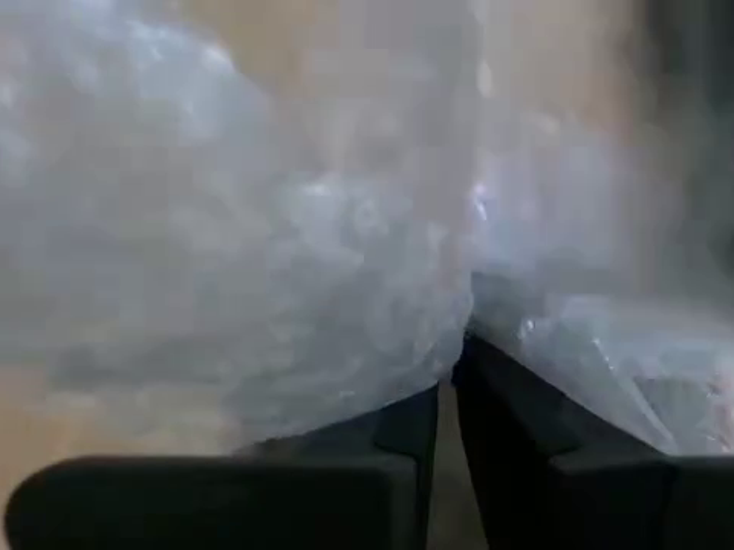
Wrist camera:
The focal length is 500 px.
Question: Please report the distance between the lens and the surface at (373, 428). Report lengths in inches.
Answer: 2.5 in

Question: Estimate depth: the surface at (35, 488). Report lengths in inches.
Answer: 1.5 in

Question: how far away is the surface at (701, 526) from the camera in this shot
Report lengths in inches.
Answer: 1.4 in

